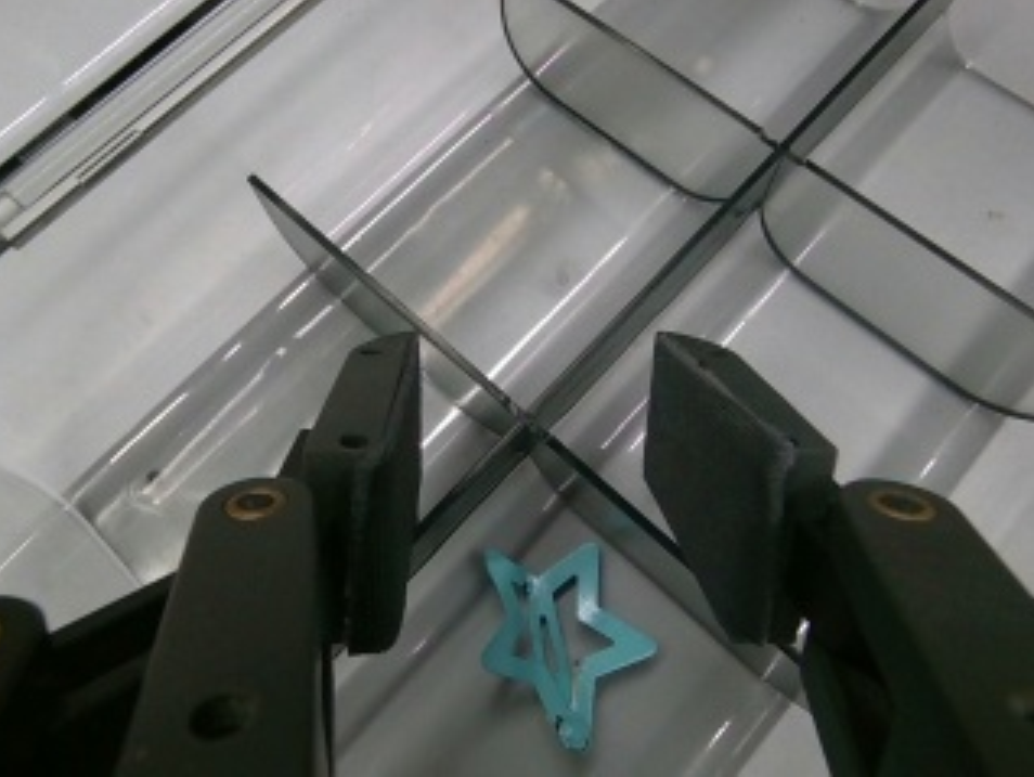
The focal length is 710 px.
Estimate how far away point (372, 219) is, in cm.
13.7
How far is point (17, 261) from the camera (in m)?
0.140
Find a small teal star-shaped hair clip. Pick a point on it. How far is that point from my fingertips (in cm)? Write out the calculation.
Where the fingertips would meet: at (548, 434), depth ≈ 11.4 cm
Small teal star-shaped hair clip: at (567, 684), depth ≈ 10.4 cm
Ahead = object depth − fingertip depth = 10.4 − 11.4 = -1.0 cm
Right of the fingertips ≈ 0.2 cm
Down from the fingertips ≈ 3.6 cm
Distance = √(ahead² + right² + down²) = √((-1.0)² + 0.2² + 3.6²) = 3.7 cm
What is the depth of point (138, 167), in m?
0.145
